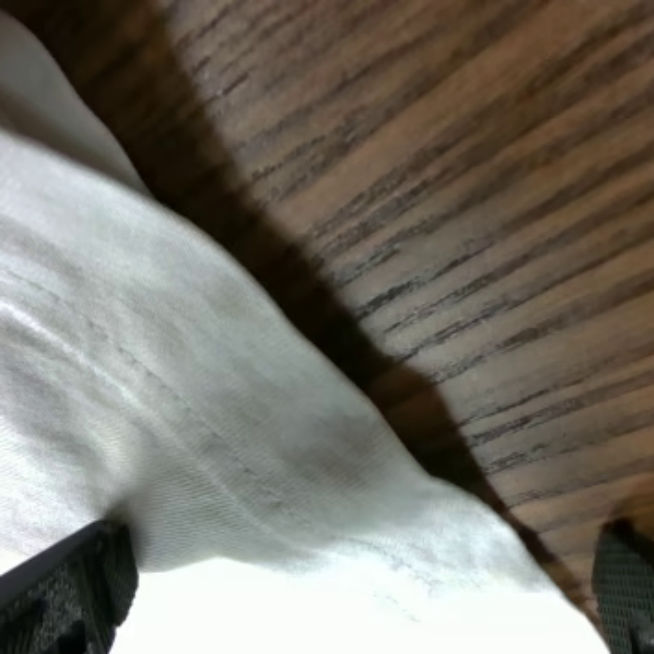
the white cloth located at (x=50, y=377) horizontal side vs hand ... left
